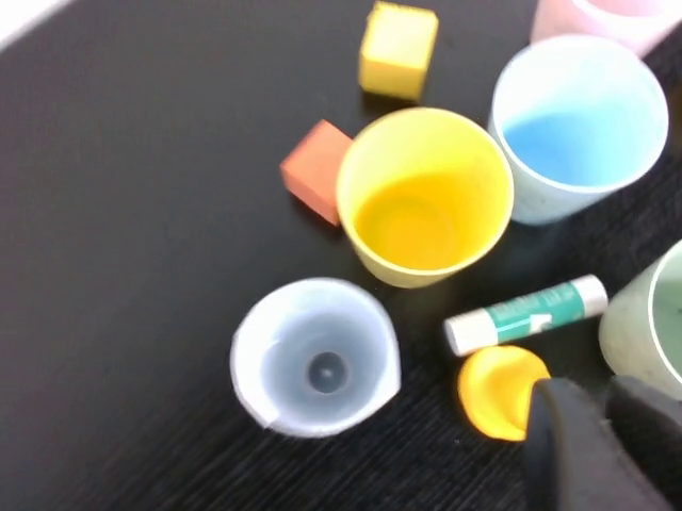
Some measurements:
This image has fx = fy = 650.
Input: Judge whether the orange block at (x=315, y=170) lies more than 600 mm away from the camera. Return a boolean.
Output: False
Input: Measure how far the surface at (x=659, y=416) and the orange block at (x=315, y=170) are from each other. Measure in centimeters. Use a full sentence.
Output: The estimated distance from the orange block at (x=315, y=170) to the surface at (x=659, y=416) is 25.8 cm.
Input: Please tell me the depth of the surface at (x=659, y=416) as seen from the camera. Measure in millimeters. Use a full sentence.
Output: From the viewpoint of this photo, the surface at (x=659, y=416) is 98 mm away.
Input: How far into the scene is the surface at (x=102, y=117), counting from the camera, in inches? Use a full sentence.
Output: Measured from the camera, the surface at (x=102, y=117) is 15.8 in away.
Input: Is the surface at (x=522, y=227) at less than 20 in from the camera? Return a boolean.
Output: True
